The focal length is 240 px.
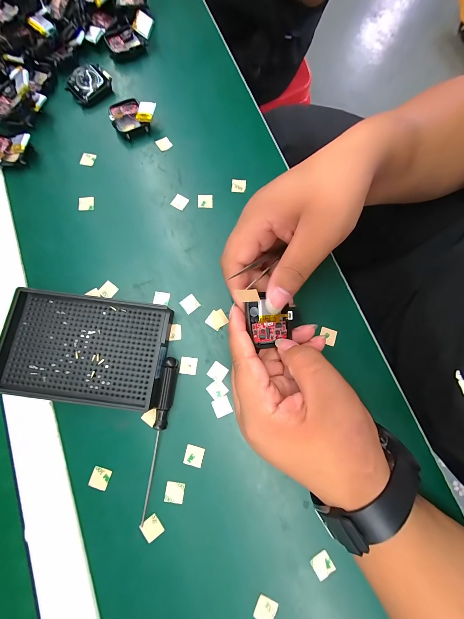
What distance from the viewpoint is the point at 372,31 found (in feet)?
4.216

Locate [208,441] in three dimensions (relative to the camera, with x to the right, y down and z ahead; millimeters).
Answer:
(-20, 115, 213)

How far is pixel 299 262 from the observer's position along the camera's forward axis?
6.61 inches

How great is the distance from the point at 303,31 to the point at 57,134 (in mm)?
563

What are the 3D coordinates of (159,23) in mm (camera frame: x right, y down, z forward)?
(-91, -361, 306)

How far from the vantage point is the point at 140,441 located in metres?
0.216

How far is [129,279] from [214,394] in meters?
0.140

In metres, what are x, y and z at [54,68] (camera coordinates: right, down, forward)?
(-0.212, -0.287, 0.290)

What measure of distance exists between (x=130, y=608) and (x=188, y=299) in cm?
24.8

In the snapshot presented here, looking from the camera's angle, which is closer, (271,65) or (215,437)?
(215,437)

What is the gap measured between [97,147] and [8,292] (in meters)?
0.183

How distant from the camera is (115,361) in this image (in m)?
0.214

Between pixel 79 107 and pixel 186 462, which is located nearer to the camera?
pixel 186 462

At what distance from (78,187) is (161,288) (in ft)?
0.492

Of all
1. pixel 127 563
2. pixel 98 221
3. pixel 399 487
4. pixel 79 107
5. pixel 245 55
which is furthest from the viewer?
pixel 245 55

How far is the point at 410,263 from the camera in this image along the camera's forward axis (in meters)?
0.333

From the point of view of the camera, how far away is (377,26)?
1300 millimetres

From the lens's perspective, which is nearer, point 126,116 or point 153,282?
point 153,282

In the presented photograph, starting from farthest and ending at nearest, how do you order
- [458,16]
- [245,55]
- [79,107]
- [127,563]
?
[458,16] → [245,55] → [79,107] → [127,563]

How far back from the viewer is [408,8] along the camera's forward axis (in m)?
1.379

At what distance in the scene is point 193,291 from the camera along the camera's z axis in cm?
24.1

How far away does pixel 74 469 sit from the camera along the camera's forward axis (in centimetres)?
20.6

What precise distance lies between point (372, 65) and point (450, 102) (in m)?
1.639
